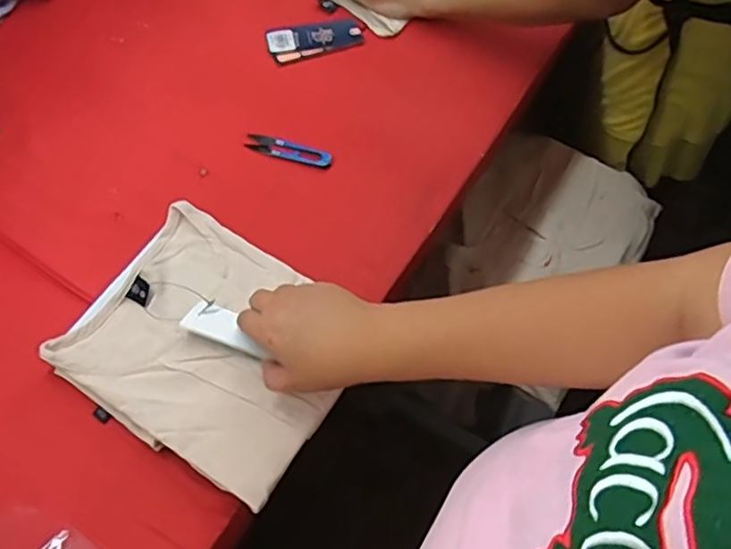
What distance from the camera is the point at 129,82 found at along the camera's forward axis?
0.771 metres

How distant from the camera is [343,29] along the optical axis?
0.820 metres

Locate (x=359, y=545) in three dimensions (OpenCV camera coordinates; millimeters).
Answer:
(-12, 555, 1288)

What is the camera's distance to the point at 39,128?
73.1 centimetres

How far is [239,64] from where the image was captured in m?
0.781

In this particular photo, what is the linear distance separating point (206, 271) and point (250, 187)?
127 millimetres

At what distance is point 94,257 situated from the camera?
2.198 feet

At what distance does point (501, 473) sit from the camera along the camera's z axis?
389 millimetres

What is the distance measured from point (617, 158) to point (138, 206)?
2.468 feet

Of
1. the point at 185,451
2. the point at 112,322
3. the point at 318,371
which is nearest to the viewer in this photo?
the point at 318,371

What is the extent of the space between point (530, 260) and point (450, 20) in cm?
34.5

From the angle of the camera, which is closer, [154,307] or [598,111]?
[154,307]

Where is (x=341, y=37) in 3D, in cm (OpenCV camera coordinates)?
(-3.1, -30.8, 81.7)

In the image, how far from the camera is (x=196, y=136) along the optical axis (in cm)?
73.7

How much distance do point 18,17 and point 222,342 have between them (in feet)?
1.767

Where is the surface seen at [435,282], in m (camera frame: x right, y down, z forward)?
(0.097, 0.010, 0.868)

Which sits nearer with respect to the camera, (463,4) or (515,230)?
(463,4)

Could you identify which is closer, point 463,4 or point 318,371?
point 318,371

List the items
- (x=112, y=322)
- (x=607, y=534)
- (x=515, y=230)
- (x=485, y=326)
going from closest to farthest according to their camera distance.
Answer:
(x=607, y=534)
(x=485, y=326)
(x=112, y=322)
(x=515, y=230)

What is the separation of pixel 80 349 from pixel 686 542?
0.551 metres

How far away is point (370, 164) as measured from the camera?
736 millimetres

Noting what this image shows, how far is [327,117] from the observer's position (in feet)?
2.434

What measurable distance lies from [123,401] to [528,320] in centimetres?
37.4
